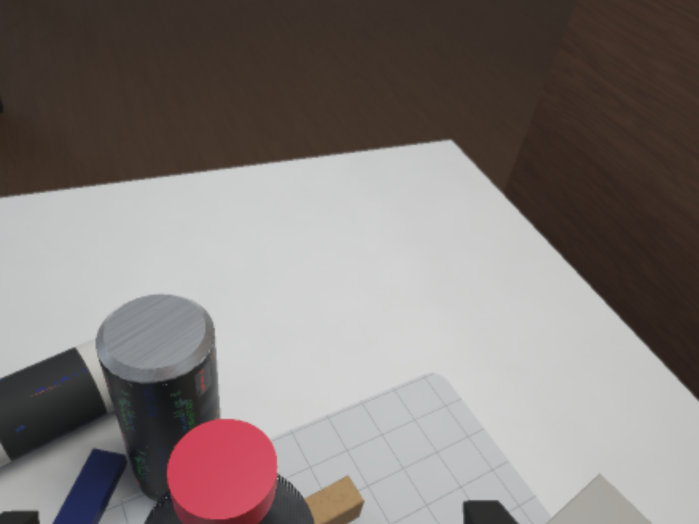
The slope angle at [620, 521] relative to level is 0°.
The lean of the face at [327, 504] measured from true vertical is 90°.
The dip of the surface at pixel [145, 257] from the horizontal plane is 0°.
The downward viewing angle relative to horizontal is 43°.
